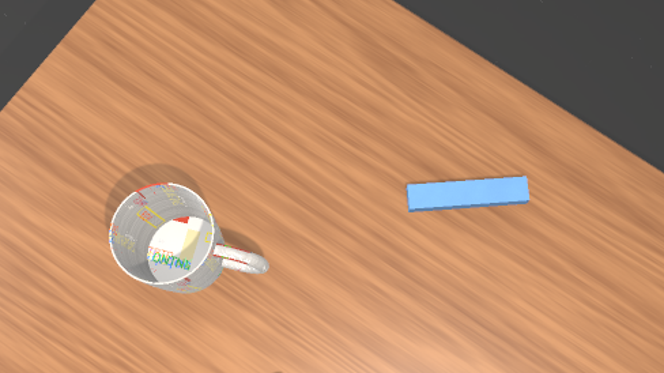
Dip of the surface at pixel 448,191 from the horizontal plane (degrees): 0°
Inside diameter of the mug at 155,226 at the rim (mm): 70 millimetres
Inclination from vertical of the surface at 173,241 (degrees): 90°
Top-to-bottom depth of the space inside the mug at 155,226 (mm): 85 millimetres
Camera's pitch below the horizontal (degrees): 75°
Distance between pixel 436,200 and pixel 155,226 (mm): 225 millimetres
